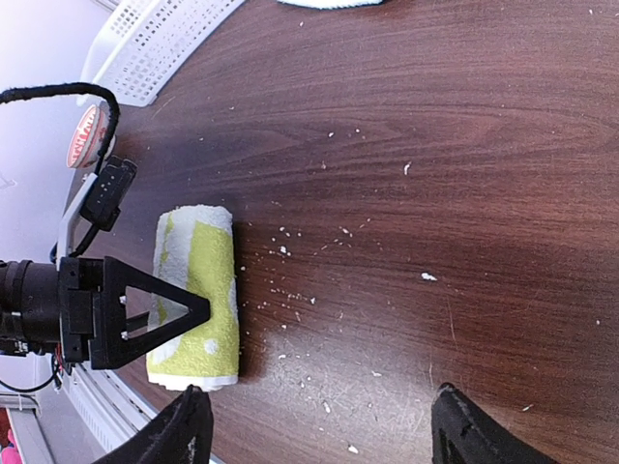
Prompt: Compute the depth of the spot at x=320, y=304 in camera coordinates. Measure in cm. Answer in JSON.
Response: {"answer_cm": 20.8}

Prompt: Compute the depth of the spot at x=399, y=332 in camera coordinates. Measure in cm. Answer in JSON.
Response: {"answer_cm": 17.7}

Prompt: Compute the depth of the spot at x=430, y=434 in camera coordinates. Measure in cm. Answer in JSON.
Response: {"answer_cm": 15.1}

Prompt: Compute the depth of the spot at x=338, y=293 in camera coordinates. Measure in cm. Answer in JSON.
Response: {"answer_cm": 20.4}

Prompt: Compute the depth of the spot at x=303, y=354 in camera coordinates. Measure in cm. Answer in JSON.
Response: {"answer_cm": 20.6}

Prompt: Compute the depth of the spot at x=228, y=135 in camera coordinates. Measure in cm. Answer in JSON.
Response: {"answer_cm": 30.0}

